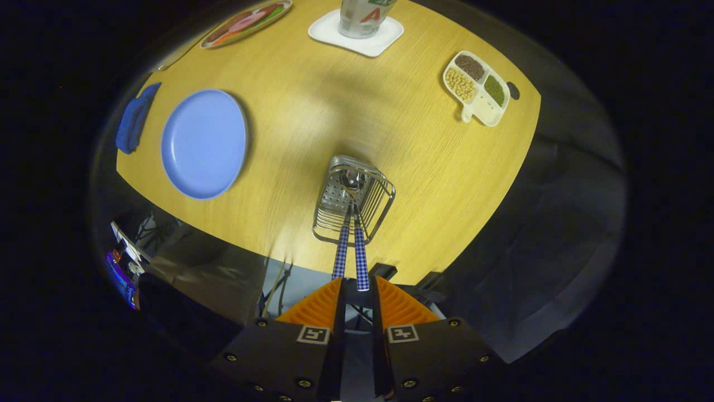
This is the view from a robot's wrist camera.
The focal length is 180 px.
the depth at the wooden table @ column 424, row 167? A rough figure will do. In camera coordinates, the wooden table @ column 424, row 167 has a depth of 290 mm.
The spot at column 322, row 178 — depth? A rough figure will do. Looking through the camera, the spot at column 322, row 178 is about 276 mm away.
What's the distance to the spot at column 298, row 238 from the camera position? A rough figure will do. Relative to the camera, the spot at column 298, row 238 sits at a depth of 327 mm.
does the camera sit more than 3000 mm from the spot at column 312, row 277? No.
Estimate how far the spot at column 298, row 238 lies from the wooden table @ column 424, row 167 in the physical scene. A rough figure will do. A straight line from the wooden table @ column 424, row 167 to the spot at column 298, row 238 would be 269 mm long.
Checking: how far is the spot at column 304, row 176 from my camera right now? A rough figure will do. In camera coordinates, the spot at column 304, row 176 has a depth of 271 mm.
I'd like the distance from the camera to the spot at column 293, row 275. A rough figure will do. From the look of it, the spot at column 293, row 275 is 1168 mm from the camera.
